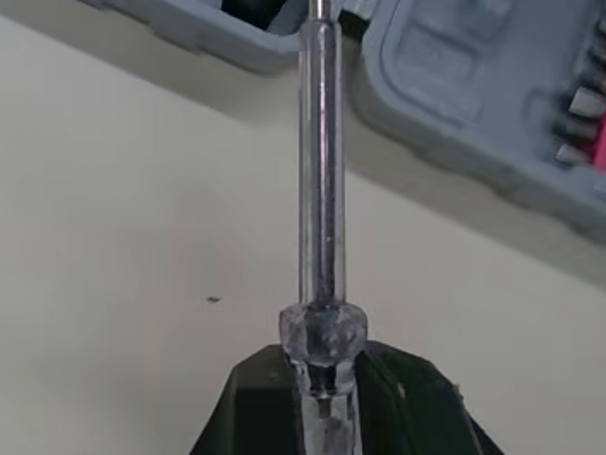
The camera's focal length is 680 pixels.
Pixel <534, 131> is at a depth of 7.4 inches.
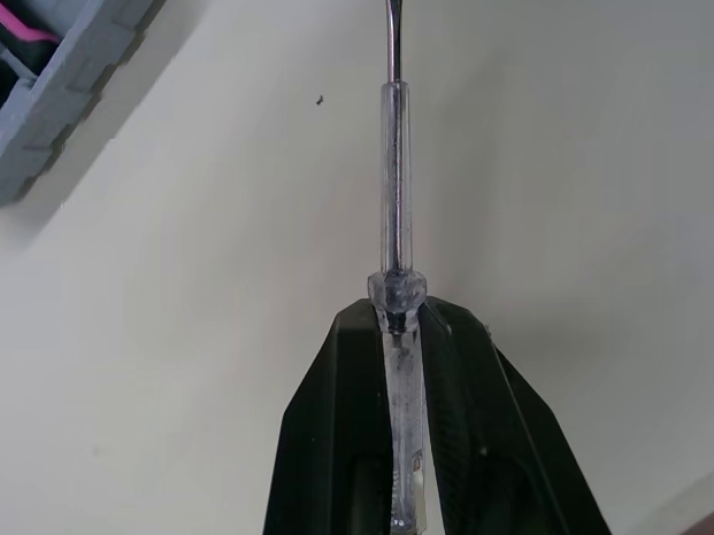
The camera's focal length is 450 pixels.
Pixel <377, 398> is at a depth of 2.6 inches.
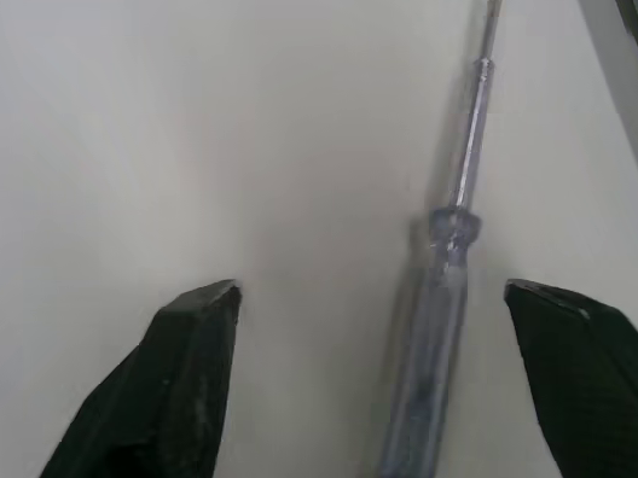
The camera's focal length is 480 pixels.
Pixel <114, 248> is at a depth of 4.0 inches.
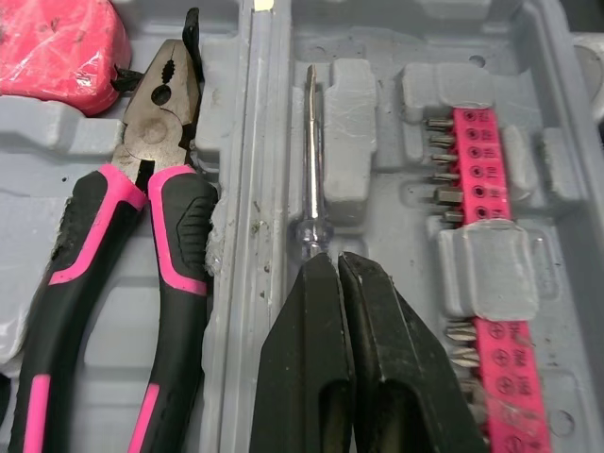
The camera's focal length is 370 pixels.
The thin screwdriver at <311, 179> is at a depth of 5.0 inches.
